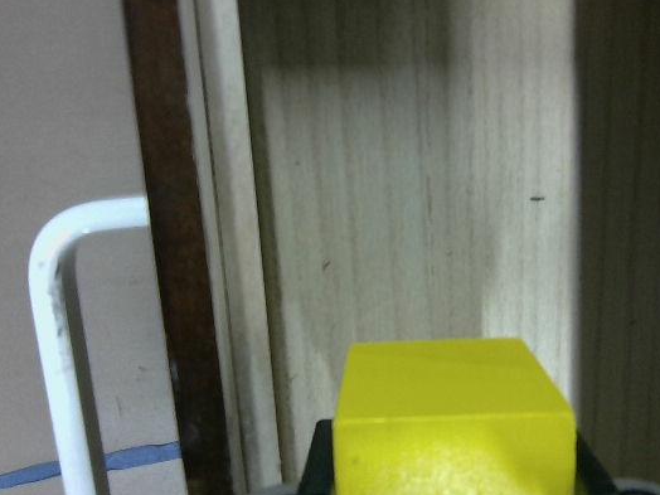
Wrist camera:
* **claw tip to the block distance:** 4.0 centimeters
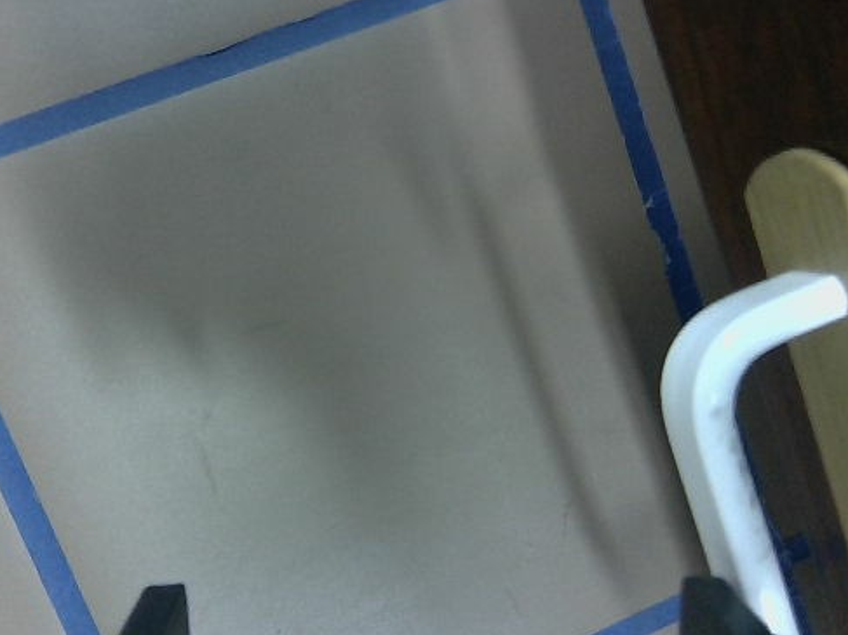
* **claw tip to the white handle distance:** 8.8 centimeters
